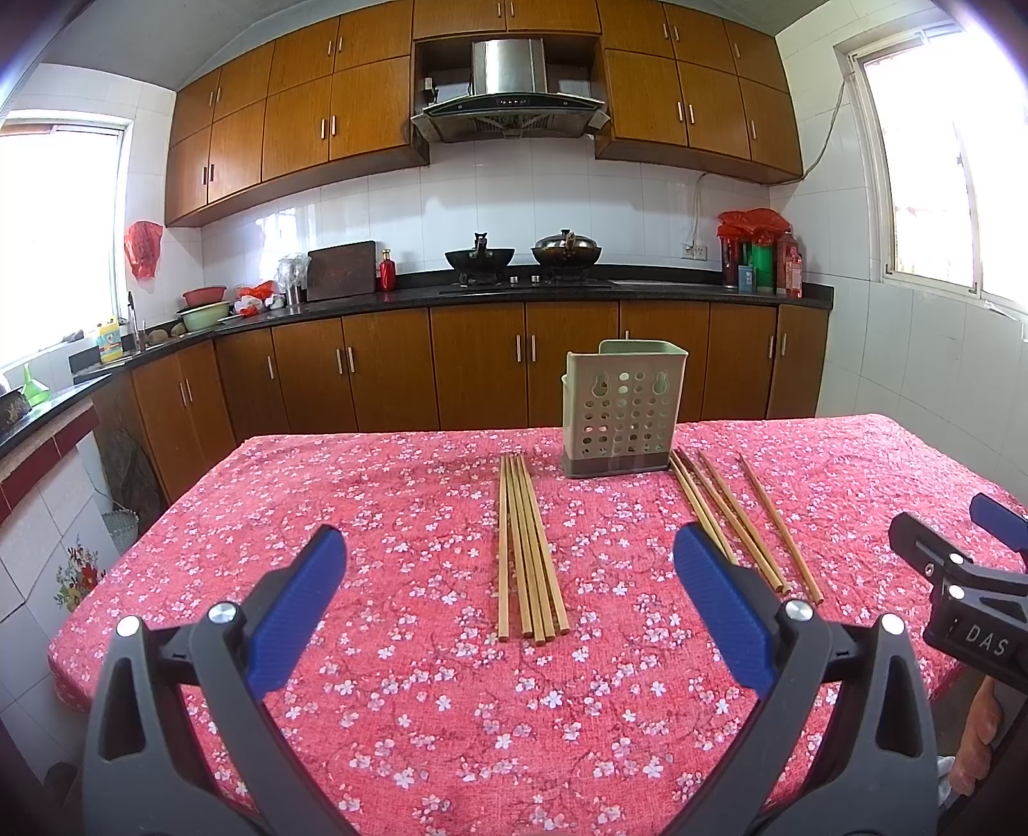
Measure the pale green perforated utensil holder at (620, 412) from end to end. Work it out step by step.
Actual size ~ 15.4 cm
Endpoints: (624, 473), (625, 340)
Apparent size = sqrt((625 - 624)**2 + (473 - 340)**2) = 133 px
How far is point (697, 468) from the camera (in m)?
0.428
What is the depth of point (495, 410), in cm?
164.1
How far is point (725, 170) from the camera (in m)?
1.612
